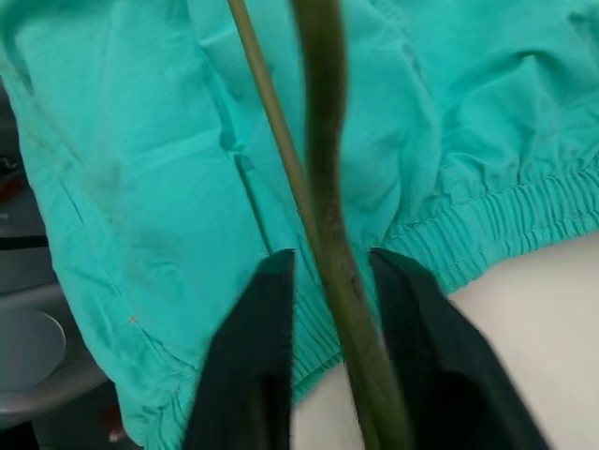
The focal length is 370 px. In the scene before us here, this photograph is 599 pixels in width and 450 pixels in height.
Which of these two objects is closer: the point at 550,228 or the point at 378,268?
the point at 378,268

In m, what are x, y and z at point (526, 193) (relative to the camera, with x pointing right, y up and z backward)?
(0.076, 0.010, -0.120)

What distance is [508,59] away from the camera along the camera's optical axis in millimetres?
122

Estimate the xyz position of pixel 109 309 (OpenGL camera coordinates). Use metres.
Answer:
(-0.072, -0.033, -0.143)

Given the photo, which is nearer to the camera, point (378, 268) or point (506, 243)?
point (378, 268)

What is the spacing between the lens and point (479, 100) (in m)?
0.12

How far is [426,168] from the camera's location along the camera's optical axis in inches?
4.47

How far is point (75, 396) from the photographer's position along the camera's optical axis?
0.28 meters

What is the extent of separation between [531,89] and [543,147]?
0.02 metres

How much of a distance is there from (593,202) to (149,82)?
0.15m

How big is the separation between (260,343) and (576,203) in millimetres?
116

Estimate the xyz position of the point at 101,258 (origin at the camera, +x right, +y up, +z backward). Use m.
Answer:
(-0.079, -0.014, -0.149)

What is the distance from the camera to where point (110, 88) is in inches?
5.16

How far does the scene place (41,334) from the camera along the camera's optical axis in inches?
10.27

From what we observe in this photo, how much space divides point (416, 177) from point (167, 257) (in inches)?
3.37

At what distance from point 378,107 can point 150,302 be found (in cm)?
10.2

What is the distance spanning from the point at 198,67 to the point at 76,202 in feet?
0.26

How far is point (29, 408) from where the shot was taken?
0.819 feet

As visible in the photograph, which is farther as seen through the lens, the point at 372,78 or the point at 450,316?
the point at 372,78

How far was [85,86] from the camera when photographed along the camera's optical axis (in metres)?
0.14

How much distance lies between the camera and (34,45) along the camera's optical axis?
144mm
